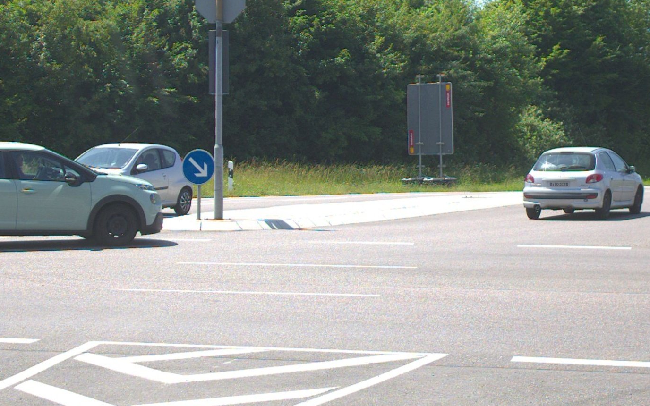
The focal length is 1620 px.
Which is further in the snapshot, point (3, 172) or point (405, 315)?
point (3, 172)

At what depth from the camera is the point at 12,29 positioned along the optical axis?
58056 millimetres

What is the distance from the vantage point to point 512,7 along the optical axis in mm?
74285

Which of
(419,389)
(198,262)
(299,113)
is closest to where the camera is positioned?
(419,389)

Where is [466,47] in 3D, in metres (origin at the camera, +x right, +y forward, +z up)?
(6.26, 71.50, 6.83)

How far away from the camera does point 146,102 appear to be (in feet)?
195

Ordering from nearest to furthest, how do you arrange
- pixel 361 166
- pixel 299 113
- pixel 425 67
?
1. pixel 361 166
2. pixel 299 113
3. pixel 425 67

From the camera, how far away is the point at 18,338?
43.2ft

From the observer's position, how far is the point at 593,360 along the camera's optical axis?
1219 cm

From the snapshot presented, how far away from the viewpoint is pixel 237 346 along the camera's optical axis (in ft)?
41.9

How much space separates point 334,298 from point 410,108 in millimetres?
52969

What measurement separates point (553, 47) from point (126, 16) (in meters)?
23.9

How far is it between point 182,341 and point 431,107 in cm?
5002

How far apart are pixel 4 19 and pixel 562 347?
154 feet

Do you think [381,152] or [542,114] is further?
[542,114]

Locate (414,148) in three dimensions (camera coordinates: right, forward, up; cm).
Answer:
(378, 6812, 229)

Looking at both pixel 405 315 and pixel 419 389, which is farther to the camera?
pixel 405 315

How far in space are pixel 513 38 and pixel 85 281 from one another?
56005 mm

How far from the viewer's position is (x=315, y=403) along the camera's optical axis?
10206mm

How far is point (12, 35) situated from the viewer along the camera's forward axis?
5732cm

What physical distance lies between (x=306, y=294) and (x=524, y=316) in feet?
8.70

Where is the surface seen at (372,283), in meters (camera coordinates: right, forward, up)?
(0.53, 18.14, -0.89)

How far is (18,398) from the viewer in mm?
10054
